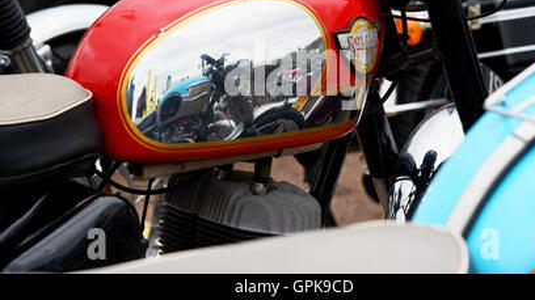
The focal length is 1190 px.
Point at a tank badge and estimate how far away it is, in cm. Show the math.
Pixel: (359, 45)
Endpoints: (357, 17), (363, 75)
Size in the image = √((363 − 357)² + (75 − 17)²) = 58 px
Actual size ≈ 9.0 cm
Distance = focal length × actual size / size in the image = 1190 × 9.0 / 58 = 184.7 cm
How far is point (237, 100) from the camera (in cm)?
174.1
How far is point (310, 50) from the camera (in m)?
1.773
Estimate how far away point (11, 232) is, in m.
1.645
